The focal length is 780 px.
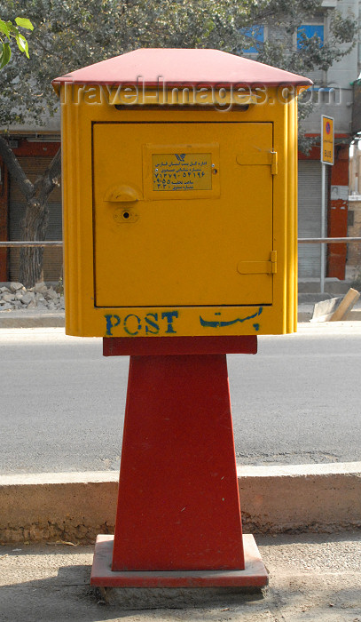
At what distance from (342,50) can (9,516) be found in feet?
59.4

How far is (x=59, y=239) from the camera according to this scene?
19328 millimetres

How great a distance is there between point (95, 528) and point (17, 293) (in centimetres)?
991

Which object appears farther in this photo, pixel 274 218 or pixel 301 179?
pixel 301 179

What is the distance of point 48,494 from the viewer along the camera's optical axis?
342cm

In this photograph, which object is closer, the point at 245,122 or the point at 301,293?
the point at 245,122

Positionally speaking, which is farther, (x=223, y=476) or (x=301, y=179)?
(x=301, y=179)

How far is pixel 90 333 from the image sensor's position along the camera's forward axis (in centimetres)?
262

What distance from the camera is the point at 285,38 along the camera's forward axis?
18234 millimetres

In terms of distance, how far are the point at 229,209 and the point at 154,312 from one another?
0.43 meters

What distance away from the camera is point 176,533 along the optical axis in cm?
279

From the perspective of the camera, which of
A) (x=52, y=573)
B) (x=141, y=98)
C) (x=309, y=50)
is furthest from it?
(x=309, y=50)

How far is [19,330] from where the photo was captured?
10883mm

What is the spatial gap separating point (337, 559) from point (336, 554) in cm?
6

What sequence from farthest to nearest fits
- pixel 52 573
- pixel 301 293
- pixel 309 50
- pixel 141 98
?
1. pixel 309 50
2. pixel 301 293
3. pixel 52 573
4. pixel 141 98

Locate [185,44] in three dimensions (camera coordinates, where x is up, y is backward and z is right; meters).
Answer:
(4.70, -13.73, 0.09)

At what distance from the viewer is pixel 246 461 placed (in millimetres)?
4715

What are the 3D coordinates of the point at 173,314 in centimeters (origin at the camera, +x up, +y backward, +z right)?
(-1, -261, -2)

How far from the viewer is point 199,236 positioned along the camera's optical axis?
8.58 ft

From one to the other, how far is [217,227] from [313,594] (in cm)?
140

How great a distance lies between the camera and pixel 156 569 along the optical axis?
2783mm

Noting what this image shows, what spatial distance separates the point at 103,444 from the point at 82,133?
2.92 m

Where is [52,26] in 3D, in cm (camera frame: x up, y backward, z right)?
(484, -1321, -217)
